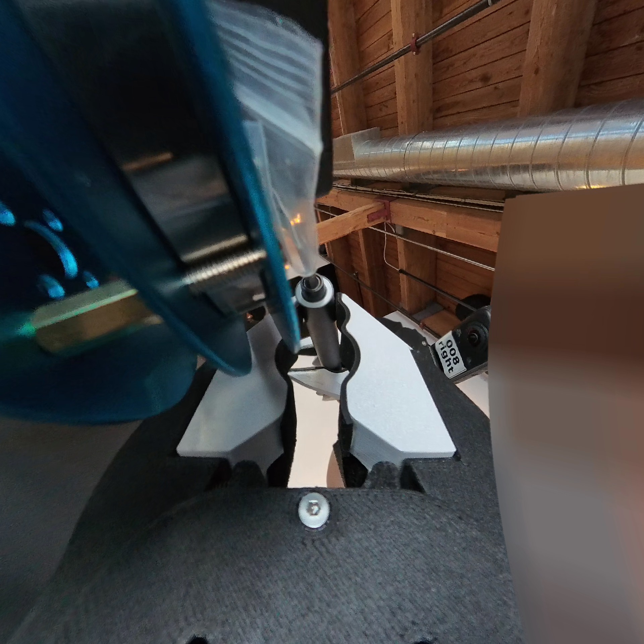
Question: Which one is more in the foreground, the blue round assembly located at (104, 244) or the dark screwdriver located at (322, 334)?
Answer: The blue round assembly

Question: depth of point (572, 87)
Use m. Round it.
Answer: 1.58 metres

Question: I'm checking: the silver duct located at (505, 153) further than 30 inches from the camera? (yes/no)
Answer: Yes

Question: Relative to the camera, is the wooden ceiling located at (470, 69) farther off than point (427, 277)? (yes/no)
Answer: No

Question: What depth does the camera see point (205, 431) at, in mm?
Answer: 69 millimetres

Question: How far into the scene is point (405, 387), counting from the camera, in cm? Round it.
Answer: 8 centimetres

